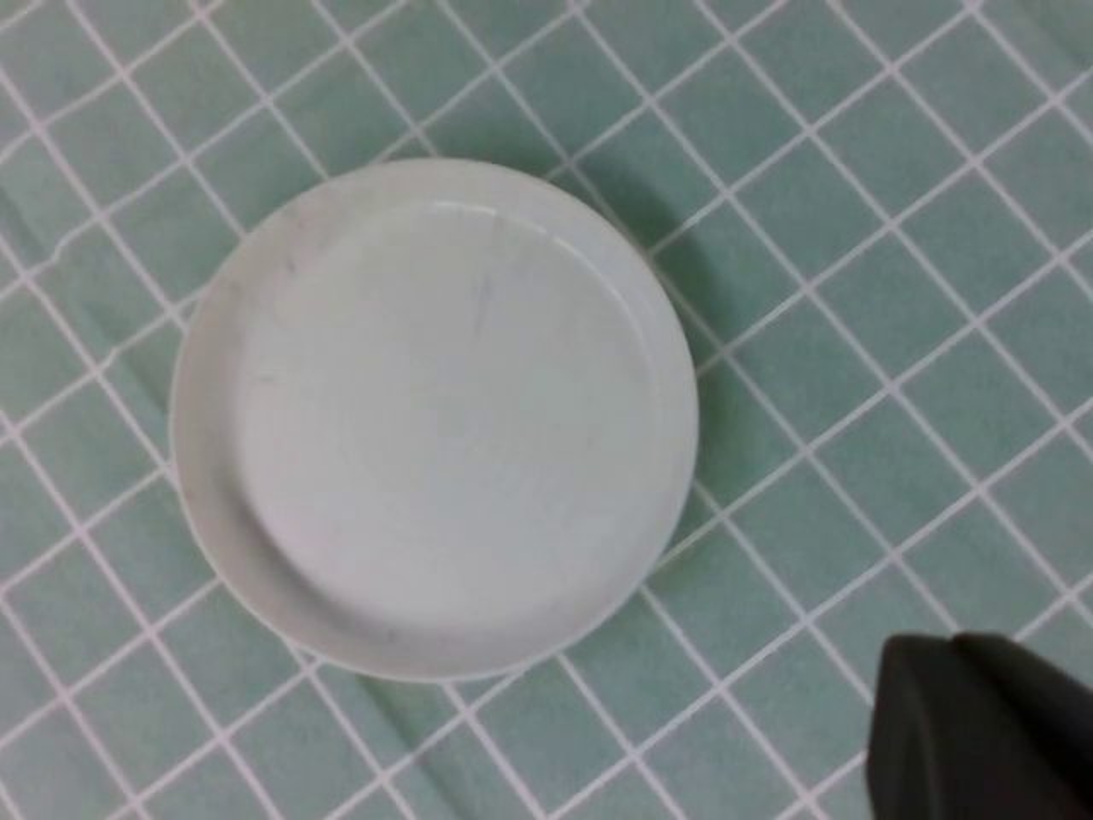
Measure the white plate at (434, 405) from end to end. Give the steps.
Actual span ≈ 19.8 cm
Endpoints: (171, 420), (695, 420)
Apparent span = 695 − 171 = 524 px
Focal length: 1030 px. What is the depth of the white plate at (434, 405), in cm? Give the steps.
Depth = focal length × actual span / apparent span = 1030 × 19.8 / 524 = 38.9 cm
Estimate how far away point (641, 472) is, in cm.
38.9
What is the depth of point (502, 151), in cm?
41.3
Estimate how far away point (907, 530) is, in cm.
38.2
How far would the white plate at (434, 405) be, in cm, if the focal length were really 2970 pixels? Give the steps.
Depth = focal length × actual span / apparent span = 2970 × 19.8 / 524 = 112.2 cm
